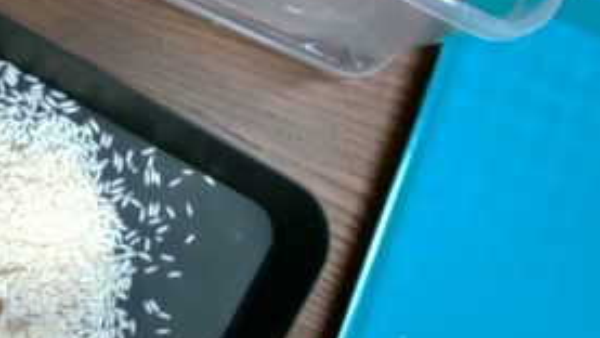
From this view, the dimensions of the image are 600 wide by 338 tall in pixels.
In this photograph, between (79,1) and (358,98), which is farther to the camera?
(358,98)

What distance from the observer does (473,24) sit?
9.24 inches

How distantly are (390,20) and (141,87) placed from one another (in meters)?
0.105

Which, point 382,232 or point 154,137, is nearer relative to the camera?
point 154,137

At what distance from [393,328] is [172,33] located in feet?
0.552

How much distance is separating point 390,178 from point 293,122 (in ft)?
0.177

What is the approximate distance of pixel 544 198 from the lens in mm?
366

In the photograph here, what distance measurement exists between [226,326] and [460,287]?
115 millimetres

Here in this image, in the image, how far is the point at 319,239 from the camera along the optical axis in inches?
11.30

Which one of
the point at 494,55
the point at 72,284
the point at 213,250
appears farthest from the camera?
the point at 494,55

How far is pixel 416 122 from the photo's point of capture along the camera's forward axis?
330mm

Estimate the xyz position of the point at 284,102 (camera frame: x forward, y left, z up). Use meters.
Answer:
(0.325, 0.008, 0.029)

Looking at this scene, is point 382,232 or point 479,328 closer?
point 382,232

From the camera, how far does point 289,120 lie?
12.80 inches

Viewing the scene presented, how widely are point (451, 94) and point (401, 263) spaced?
0.081 meters

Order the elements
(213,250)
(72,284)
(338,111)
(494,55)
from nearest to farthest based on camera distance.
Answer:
(72,284) → (213,250) → (338,111) → (494,55)

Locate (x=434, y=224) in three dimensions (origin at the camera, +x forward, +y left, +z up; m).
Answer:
(0.345, -0.061, -0.027)

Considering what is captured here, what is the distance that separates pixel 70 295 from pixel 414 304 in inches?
6.32

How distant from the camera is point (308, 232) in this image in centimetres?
29.4

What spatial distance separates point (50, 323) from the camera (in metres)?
0.279

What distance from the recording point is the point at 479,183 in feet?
1.160

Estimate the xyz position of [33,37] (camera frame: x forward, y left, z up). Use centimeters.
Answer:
(26.7, 10.3, 5.1)

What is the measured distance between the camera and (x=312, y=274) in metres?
0.285
